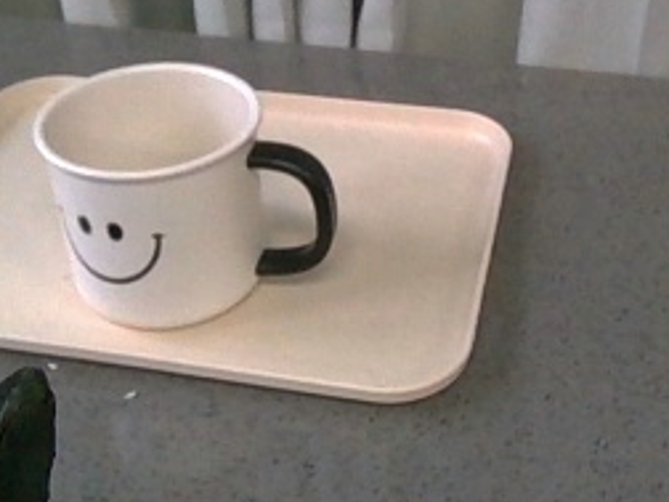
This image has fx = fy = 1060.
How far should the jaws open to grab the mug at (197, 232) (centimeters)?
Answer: 10.2
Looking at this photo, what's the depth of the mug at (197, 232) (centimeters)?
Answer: 42.7
